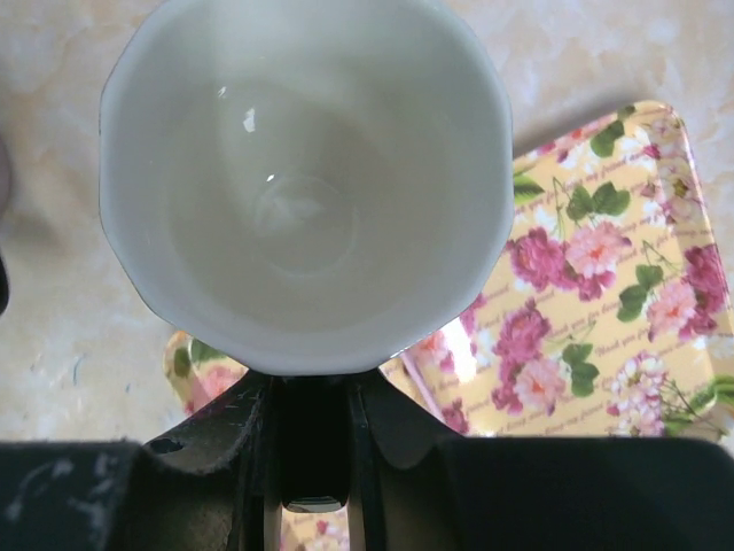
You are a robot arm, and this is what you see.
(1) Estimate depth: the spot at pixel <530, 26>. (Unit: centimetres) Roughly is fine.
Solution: 25 cm
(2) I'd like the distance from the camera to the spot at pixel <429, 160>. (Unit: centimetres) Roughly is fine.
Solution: 12 cm
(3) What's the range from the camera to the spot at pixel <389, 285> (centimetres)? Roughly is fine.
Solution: 12 cm
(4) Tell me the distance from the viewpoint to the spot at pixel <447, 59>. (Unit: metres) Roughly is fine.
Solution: 0.11 m
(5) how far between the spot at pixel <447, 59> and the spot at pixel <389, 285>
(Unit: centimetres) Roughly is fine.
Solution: 5 cm
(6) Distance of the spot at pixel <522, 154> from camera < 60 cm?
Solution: yep
